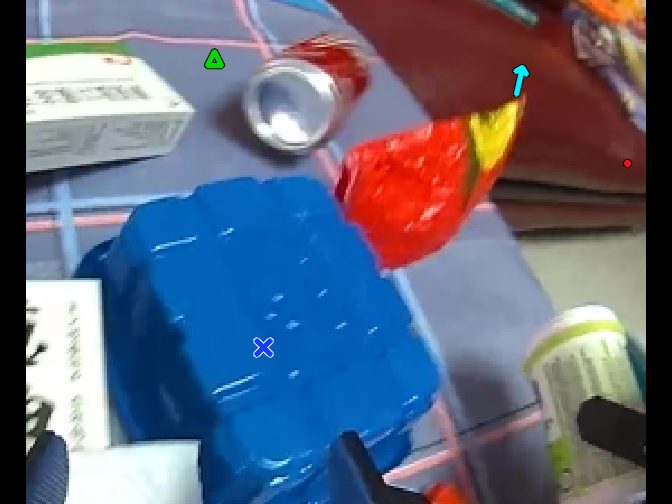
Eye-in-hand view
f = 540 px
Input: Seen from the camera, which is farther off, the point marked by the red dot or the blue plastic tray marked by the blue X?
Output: The point marked by the red dot
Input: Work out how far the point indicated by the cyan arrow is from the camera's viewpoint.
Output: Approximately 831 mm
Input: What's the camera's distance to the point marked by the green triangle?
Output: Approximately 356 mm
